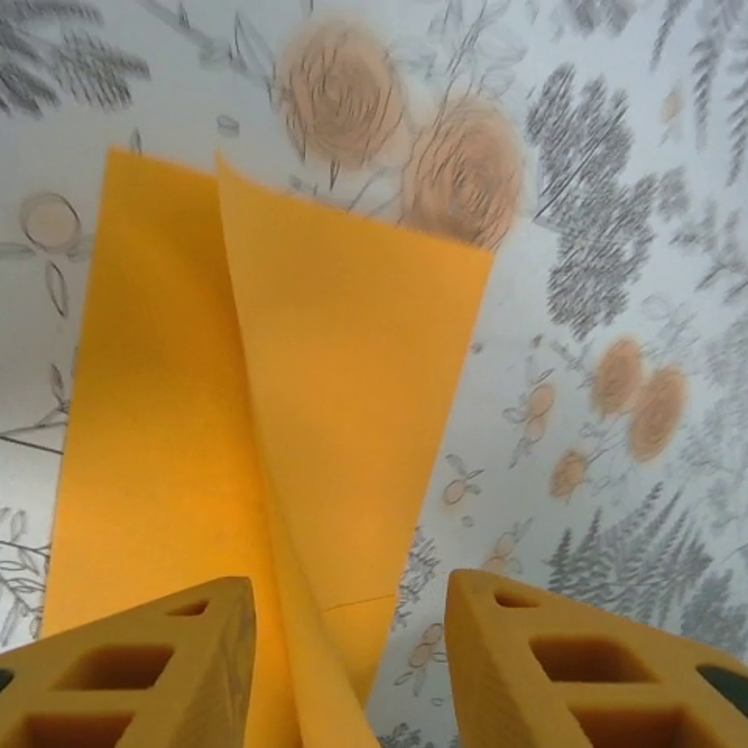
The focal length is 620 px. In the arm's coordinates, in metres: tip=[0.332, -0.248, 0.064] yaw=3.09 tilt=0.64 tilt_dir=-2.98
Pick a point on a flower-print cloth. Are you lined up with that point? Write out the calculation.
Flower-print cloth: pixel (641, 463)
Where the gripper would land if lowered straight down: (206, 475)
Error right in the picture ~ 0.184 m
Error up in the picture ~ -0.053 m
Picture right, in the arm's axes = (cos(yaw), sin(yaw)) = (cos(3.09), sin(3.09)) = (-0.999, 0.052)
Picture up, in the arm's axes = (-sin(yaw), cos(yaw)) = (-0.052, -0.999)
Move = error right * picture right + error up * picture up = 0.184 * (-0.999, 0.052) + (-0.053) * (-0.052, -0.999) = (-0.181, 0.063) m
Target = tip + move = (0.332, -0.248) + (-0.181, 0.063) = (0.151, -0.185) m
Distance to move = sqrt((-0.181)**2 + 0.063**2) = 0.192 m
Lined up (within 0.02 m)? 0.192 >= 0.02, so no
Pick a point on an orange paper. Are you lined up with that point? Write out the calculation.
Orange paper: pixel (276, 338)
Where the gripper would land if lowered straight down: (206, 475)
Error right in the picture ~ 0.018 m
Error up in the picture ~ 0.028 m
Picture right, in the arm's axes = (cos(yaw), sin(yaw)) = (cos(3.09), sin(3.09)) = (-0.999, 0.052)
Picture up, in the arm's axes = (-sin(yaw), cos(yaw)) = (-0.052, -0.999)
Move = error right * picture right + error up * picture up = 0.018 * (-0.999, 0.052) + 0.028 * (-0.052, -0.999) = (-0.019, -0.027) m
Target = tip + move = (0.332, -0.248) + (-0.019, -0.027) = (0.313, -0.275) m
Distance to move = sqrt((-0.019)**2 + (-0.027)**2) = 0.033 m
Lined up (within 0.02 m)? 0.033 >= 0.02, so no
